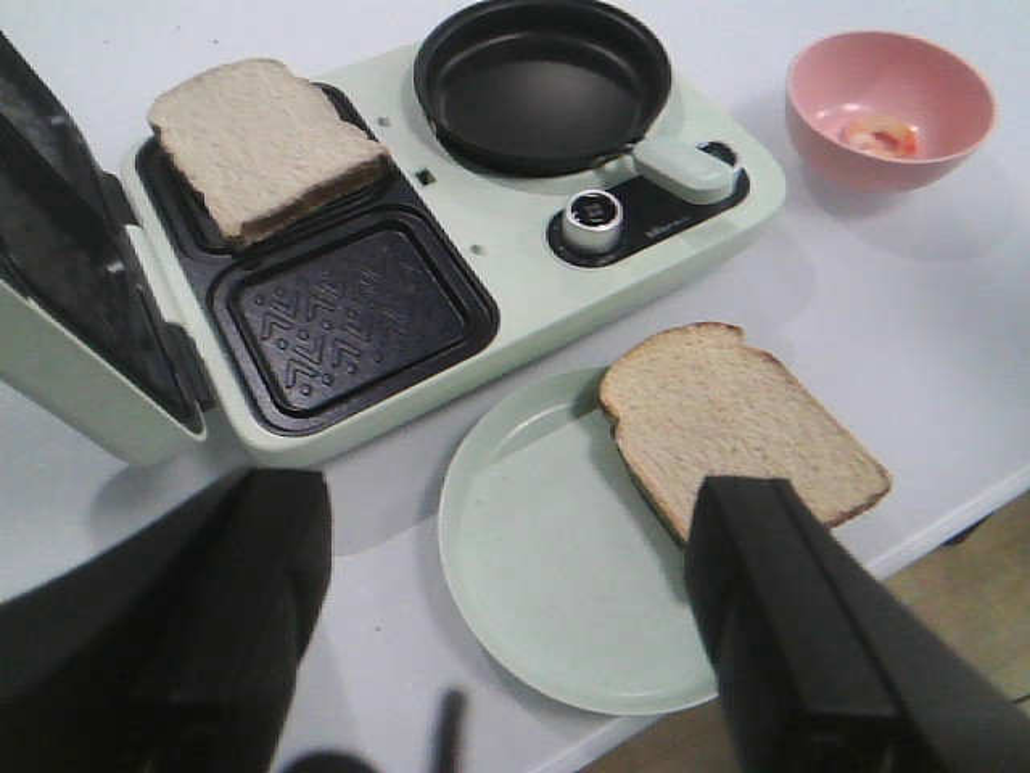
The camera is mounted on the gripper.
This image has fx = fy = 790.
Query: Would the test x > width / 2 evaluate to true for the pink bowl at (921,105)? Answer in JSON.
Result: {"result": "yes"}
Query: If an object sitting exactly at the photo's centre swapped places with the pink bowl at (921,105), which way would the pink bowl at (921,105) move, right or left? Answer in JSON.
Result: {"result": "left"}
